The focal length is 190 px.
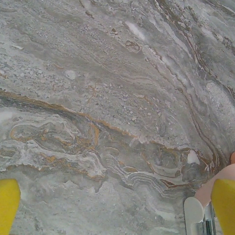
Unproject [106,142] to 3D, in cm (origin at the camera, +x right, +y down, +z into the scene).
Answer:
(-1.1, 2.5, 19.4)

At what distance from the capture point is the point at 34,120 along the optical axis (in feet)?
0.547

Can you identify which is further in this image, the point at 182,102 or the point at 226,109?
the point at 226,109

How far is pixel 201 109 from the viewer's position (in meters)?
0.276

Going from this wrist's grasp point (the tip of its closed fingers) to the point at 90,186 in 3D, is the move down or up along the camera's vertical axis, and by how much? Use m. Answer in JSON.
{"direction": "down", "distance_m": 0.029}

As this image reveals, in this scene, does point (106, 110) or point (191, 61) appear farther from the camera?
point (191, 61)

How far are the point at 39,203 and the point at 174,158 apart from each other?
0.154 metres

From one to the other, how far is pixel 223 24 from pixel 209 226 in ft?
1.134

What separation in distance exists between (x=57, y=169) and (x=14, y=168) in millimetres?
35

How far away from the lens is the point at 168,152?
0.229 metres

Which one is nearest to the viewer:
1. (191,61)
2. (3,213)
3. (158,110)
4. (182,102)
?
(3,213)

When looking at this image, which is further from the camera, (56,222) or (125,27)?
(125,27)

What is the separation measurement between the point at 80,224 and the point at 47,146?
0.244 feet

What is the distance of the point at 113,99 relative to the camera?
210 mm

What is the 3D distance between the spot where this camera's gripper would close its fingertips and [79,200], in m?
0.092

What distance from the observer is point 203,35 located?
0.321 meters

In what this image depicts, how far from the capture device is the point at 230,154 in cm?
28.2

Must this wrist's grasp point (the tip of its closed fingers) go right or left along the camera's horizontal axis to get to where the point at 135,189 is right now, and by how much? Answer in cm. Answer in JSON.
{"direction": "right", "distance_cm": 2.0}

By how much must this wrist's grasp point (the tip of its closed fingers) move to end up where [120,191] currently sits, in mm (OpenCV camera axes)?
(4, 38, 96)

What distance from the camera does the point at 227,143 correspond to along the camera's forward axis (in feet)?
0.935

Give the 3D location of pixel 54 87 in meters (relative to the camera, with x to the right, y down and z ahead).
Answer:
(-0.060, -0.028, 0.182)

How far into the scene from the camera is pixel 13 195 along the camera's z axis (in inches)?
3.46

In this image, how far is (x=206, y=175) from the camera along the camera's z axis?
25.0 centimetres

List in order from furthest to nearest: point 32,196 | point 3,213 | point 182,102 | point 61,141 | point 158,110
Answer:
point 182,102, point 158,110, point 61,141, point 32,196, point 3,213

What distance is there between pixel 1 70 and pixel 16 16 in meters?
0.059

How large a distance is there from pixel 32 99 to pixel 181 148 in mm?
179

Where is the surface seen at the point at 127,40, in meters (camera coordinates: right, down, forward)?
(0.012, -0.096, 0.240)
